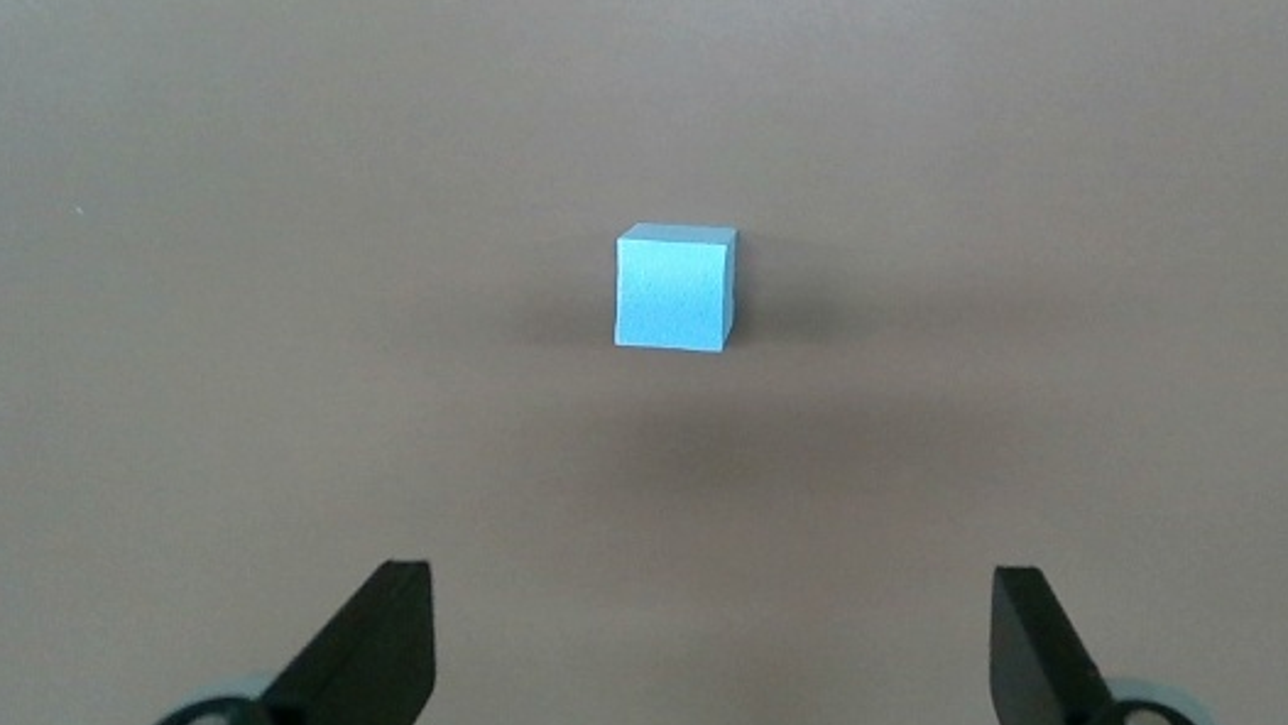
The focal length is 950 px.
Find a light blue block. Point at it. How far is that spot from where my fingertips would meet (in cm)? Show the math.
Where the fingertips would meet: pixel (717, 585), depth ≈ 16.4 cm
Light blue block: pixel (674, 265), depth ≈ 51.4 cm
Forward = object depth − fingertip depth = 51.4 − 16.4 = 35.0 cm
Right of the fingertips ≈ -4.5 cm
Down from the fingertips ≈ -4.1 cm
Straight-line distance = √(forward² + right² + down²) = √(35.0² + (-4.5)² + (-4.1)²) = 35.5 cm
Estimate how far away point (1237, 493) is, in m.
0.58
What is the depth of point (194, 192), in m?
0.57
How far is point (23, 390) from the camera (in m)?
0.59
